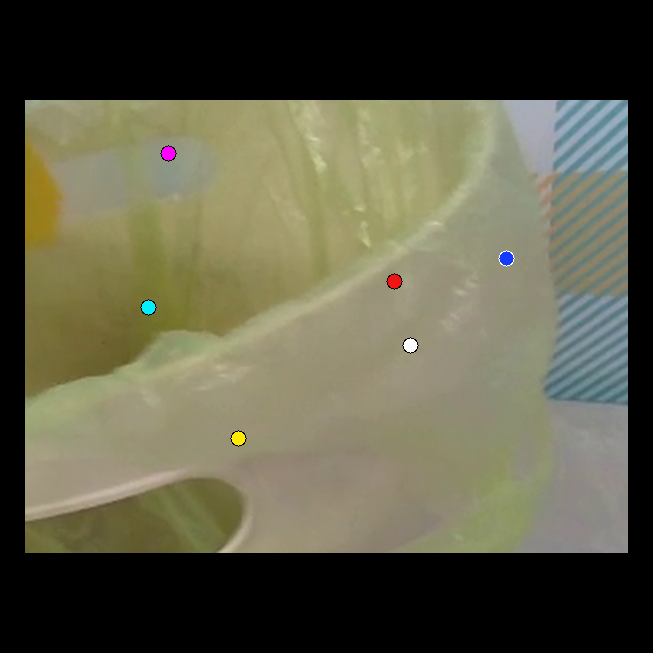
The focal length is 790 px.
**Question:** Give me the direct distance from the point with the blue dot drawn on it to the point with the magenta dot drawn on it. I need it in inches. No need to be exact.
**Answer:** 9 inches.

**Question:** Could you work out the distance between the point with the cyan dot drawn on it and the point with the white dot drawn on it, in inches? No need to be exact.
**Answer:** 10 inches.

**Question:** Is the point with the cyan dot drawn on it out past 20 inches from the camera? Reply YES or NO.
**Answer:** NO.

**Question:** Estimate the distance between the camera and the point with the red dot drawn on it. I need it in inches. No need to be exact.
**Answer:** 7 inches.

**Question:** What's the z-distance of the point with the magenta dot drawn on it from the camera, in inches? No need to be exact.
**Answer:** 15 inches.

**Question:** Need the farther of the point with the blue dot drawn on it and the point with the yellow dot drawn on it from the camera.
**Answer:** The point with the blue dot drawn on it.

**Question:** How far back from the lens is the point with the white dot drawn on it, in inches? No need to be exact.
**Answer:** 7 inches.

